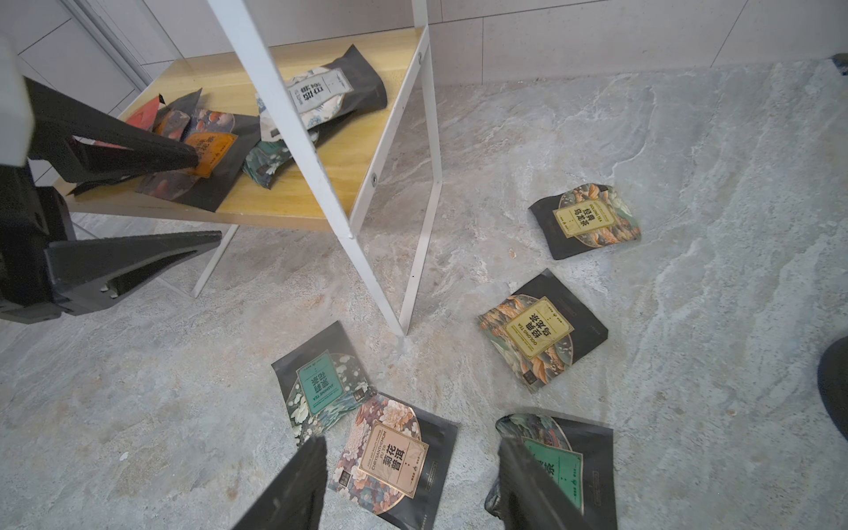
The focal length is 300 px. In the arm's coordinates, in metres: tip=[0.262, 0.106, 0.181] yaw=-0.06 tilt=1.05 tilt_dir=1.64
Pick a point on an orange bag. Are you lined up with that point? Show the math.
Orange bag: pixel (217, 153)
Spot straight below the gripper: (458, 474)
Gap right in the picture ≈ -0.147 m
Gap up in the picture ≈ 0.181 m
Picture right, in the arm's axes = (cos(yaw), sin(yaw)) = (cos(-0.06), sin(-0.06)) = (0.998, -0.060)
Picture up, in the arm's axes = (-sin(yaw), cos(yaw)) = (0.060, 0.998)
Move = gap right · picture right + gap up · picture up = -0.147 · (0.998, -0.060) + 0.181 · (0.060, 0.998) = (-0.136, 0.189) m
New position = tip + move = (0.262, 0.106) + (-0.136, 0.189) = (0.126, 0.295) m
Length of the move = √((-0.136)² + 0.189²) = 0.233 m
Lined up (within 0.02 m)? 0.233 ≥ 0.02, so no
